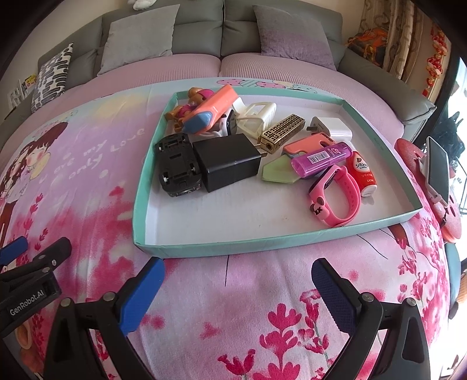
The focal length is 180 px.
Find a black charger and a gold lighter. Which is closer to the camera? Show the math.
Black charger: pixel (229, 162), depth ≈ 13.9 cm
Gold lighter: pixel (282, 133), depth ≈ 18.2 cm
Depths: 13.9 < 18.2
Closer to the camera: black charger
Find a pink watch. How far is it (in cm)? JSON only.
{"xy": [339, 194], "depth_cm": 16.0}
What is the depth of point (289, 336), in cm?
9.5
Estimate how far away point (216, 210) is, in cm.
14.7
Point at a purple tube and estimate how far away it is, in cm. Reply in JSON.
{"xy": [320, 159], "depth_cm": 14.3}
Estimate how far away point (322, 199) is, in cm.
13.4
